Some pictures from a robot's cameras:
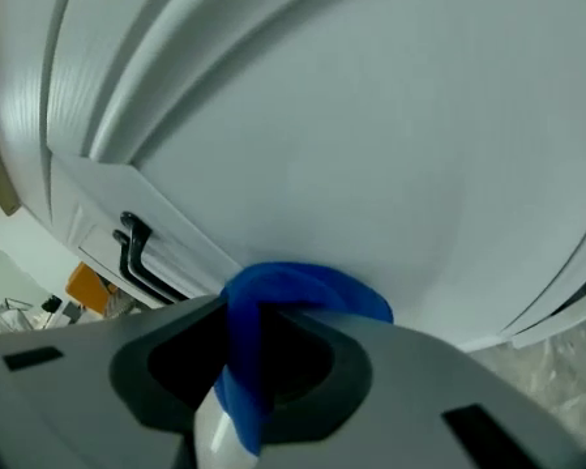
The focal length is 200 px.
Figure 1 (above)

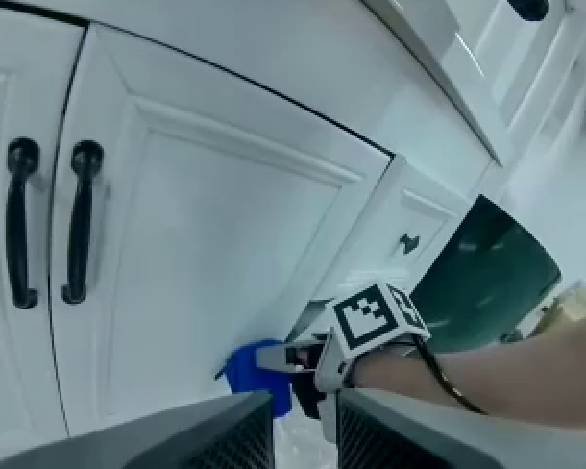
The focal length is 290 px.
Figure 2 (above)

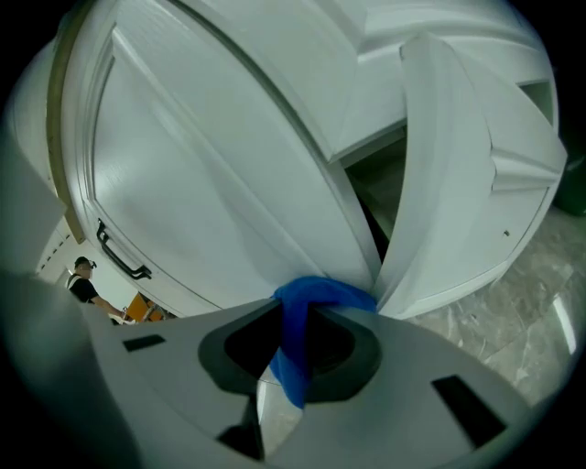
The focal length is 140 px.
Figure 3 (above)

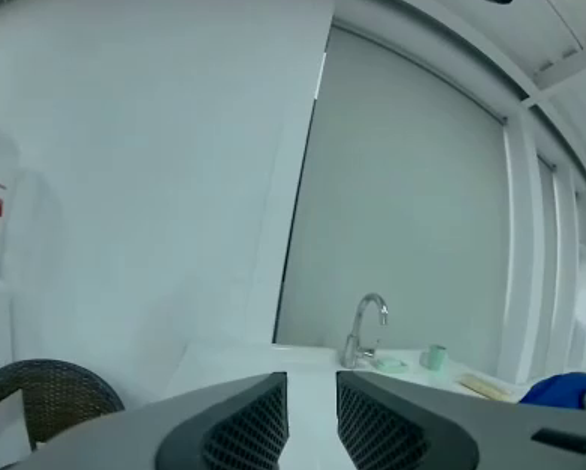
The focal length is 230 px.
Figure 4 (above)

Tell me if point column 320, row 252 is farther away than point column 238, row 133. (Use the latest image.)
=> yes
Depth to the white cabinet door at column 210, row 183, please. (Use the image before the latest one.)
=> 74mm
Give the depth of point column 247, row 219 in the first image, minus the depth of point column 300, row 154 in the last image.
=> -744mm
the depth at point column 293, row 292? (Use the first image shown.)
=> 107mm
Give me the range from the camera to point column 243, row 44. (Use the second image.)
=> 170mm
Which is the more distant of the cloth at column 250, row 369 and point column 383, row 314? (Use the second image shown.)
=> the cloth at column 250, row 369
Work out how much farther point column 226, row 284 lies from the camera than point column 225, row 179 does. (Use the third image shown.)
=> 82mm
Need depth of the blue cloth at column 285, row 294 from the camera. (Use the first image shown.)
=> 106mm
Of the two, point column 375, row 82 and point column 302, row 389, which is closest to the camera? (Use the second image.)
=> point column 375, row 82
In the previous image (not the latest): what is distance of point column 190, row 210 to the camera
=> 88mm
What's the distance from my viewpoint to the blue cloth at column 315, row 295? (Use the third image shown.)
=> 96mm
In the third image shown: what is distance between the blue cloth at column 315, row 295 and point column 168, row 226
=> 142mm
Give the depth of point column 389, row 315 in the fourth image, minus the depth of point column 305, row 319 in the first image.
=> 872mm
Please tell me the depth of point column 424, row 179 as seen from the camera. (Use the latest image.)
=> 1115mm
